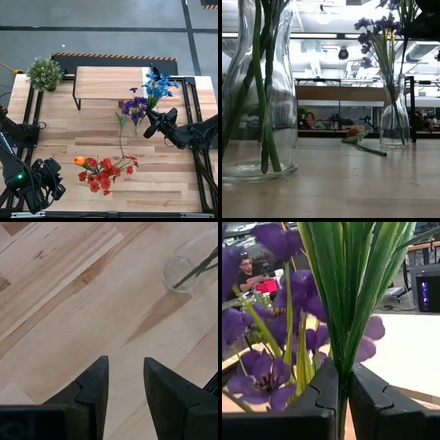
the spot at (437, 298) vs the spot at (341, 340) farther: spot at (437, 298)
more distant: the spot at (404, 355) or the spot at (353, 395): spot at (404, 355)
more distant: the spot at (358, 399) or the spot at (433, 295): spot at (433, 295)
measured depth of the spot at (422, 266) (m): 2.759
